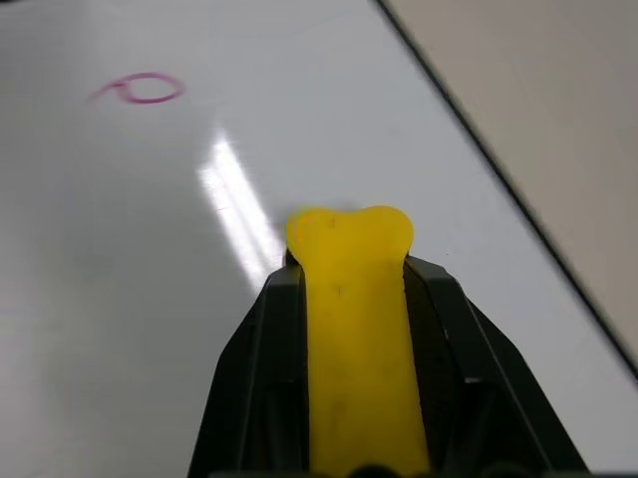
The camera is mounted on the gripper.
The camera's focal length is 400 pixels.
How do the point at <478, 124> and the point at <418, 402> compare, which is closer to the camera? the point at <418, 402>
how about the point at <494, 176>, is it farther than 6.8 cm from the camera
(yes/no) yes
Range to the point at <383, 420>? 7.6 cm
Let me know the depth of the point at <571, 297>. 12.0 cm
